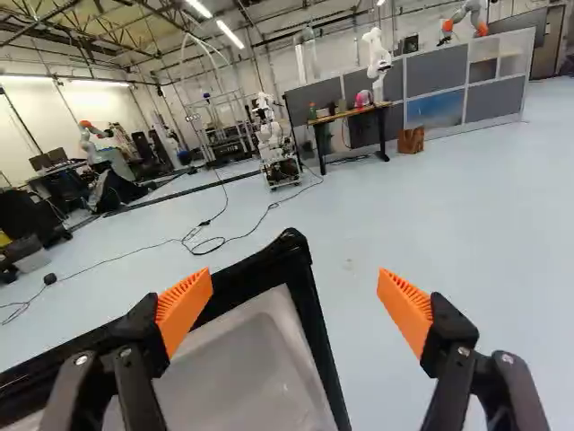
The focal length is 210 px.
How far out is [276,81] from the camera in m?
6.617

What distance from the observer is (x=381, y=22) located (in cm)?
602.3

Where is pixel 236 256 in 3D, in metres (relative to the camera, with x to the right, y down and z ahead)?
(-0.482, 0.252, 1.731)

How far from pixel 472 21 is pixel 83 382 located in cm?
507.5

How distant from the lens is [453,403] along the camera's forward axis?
0.081m

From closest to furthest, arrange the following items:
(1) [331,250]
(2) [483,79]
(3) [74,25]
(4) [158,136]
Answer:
(1) [331,250], (2) [483,79], (3) [74,25], (4) [158,136]

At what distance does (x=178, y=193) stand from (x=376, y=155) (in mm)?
3616

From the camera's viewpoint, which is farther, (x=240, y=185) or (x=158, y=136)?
(x=158, y=136)

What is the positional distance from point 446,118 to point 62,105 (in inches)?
341.49

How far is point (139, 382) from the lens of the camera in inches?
3.47

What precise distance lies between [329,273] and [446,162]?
2137 millimetres

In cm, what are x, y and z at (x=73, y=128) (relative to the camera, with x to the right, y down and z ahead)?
(-588.3, -255.8, 548.4)

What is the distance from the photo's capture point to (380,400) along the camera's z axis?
726 millimetres

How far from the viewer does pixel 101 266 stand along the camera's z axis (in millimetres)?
2156

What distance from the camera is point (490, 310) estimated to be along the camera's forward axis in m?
0.915

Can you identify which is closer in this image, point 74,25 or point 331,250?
point 331,250

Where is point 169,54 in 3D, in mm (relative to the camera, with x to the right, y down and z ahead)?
(-3883, -5229, 6402)

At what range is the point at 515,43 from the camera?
8.882ft

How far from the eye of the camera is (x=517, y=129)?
2903 millimetres

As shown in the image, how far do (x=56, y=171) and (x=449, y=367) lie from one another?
21.436ft

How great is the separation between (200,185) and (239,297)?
4.523m

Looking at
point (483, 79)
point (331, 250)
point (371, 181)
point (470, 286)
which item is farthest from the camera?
point (483, 79)

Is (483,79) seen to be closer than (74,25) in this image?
Yes
